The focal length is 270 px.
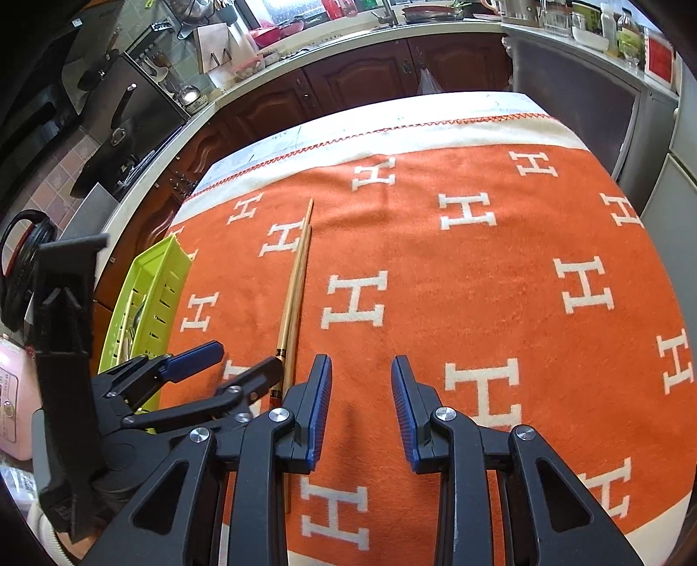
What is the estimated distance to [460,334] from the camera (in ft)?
0.526

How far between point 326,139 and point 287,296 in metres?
0.276

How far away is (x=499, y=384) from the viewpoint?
0.137 metres

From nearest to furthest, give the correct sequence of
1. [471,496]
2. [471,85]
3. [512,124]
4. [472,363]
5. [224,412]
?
[471,496] < [224,412] < [472,363] < [512,124] < [471,85]

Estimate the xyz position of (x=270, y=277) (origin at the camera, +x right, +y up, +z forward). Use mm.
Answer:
(-82, 20, 234)

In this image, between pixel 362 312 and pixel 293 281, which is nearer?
pixel 362 312

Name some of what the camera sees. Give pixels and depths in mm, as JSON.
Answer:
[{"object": "desk", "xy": [456, 104], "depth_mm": 316}]

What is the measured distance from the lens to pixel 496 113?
0.280 metres

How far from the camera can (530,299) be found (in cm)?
15.4

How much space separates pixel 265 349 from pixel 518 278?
197 mm

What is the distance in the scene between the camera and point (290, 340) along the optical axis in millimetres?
192

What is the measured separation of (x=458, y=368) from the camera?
151mm

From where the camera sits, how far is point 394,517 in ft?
0.381

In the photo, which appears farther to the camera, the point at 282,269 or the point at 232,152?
the point at 232,152

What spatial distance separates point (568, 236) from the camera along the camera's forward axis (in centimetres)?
16.4

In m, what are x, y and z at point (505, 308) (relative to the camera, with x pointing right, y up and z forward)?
(0.095, -0.006, 0.158)

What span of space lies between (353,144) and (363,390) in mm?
296

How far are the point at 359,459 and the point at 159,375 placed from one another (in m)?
0.146
